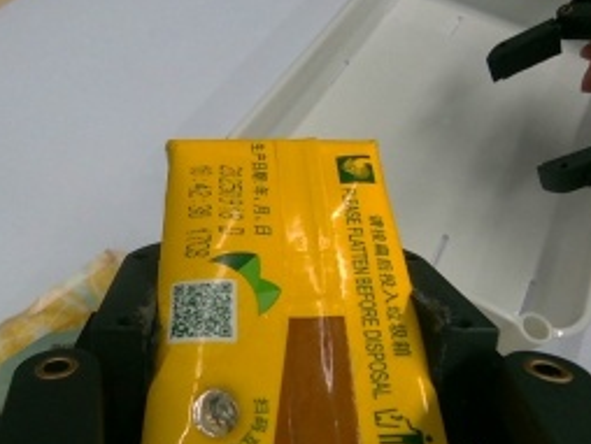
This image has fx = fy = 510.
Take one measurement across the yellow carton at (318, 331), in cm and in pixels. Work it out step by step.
Actual size ≈ 4.2 cm
Opposite edges: (161, 331), (417, 331)
Size in the image = 417 - 161 = 256 px
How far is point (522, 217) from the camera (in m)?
0.323
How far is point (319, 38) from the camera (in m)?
0.347
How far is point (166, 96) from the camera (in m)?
0.360
